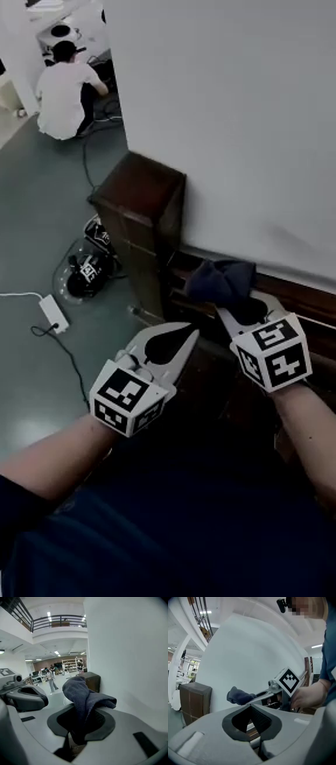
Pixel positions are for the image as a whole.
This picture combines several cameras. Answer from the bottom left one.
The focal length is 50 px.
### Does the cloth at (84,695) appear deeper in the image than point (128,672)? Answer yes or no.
no

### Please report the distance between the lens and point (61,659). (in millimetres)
It's 4382 millimetres away.

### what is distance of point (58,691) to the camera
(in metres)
Approximately 2.760 metres.

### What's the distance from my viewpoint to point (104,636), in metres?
About 0.205 metres.

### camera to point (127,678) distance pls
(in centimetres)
Looks like 17.2 centimetres.

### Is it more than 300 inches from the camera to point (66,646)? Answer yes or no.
no

